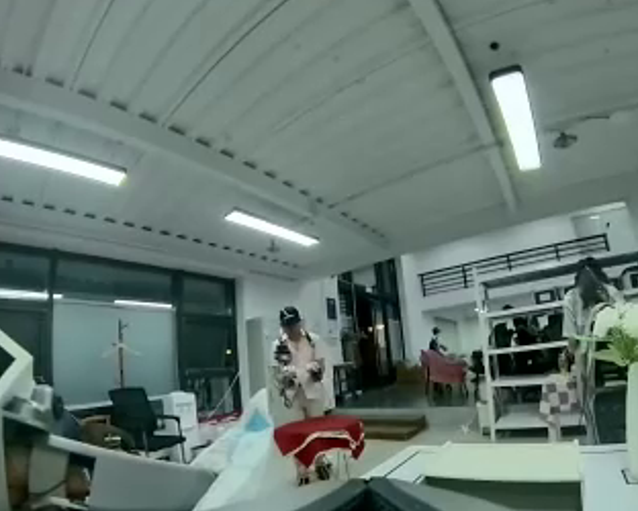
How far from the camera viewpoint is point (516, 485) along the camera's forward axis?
0.299m

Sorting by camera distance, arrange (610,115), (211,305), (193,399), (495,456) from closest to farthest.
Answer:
(495,456) < (610,115) < (193,399) < (211,305)

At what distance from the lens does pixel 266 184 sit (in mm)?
2964

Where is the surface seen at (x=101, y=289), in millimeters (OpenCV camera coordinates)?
(-2759, 306, 3617)

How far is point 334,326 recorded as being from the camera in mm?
5161

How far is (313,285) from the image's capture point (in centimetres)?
548.3

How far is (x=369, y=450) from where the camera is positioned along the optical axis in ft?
9.587

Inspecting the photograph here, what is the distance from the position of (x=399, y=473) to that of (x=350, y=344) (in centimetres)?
448.6

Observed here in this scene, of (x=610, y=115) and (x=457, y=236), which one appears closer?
(x=610, y=115)

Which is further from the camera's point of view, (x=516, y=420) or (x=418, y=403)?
(x=418, y=403)

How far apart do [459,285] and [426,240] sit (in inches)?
56.30

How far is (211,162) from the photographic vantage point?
8.348ft

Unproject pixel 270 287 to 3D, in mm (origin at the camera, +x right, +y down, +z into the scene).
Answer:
(-770, 490, 4965)

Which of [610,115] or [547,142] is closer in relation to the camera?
[610,115]

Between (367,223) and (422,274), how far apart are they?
78.56 inches

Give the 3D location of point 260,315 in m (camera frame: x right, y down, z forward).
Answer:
(-0.897, 0.891, 4.654)

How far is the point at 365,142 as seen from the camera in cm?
262.8

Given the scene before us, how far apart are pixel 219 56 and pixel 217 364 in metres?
3.853

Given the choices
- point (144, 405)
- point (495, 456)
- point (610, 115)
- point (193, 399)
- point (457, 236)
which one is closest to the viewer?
point (495, 456)

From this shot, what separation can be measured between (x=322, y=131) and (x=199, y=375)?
350.3 centimetres

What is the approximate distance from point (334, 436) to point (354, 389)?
346.3 cm

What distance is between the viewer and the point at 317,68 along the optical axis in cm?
194.2

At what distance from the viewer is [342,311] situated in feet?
16.486
